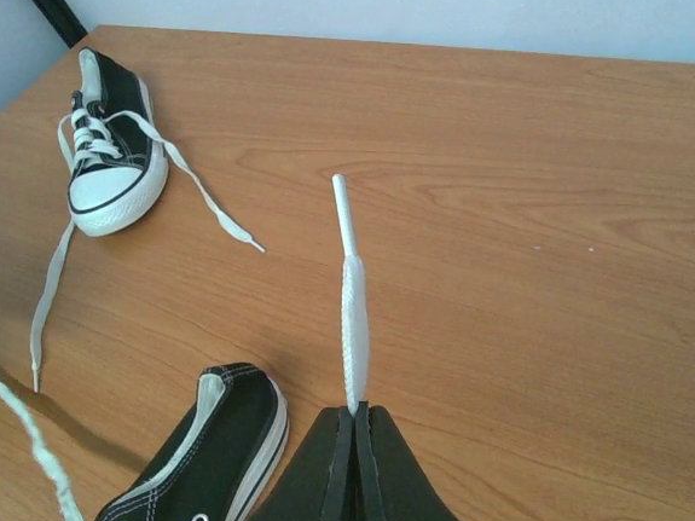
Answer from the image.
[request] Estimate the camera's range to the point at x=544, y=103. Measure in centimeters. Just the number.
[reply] 41.9
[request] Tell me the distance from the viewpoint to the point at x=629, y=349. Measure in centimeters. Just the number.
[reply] 28.8
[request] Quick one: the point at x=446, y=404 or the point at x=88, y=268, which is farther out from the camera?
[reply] point at x=88, y=268
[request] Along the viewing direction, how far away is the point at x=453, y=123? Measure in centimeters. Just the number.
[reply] 43.0
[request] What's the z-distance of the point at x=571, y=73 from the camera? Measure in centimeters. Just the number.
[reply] 43.3
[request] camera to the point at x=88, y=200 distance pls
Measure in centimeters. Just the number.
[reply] 42.0
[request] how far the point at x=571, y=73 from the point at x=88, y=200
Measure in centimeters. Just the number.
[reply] 45.3
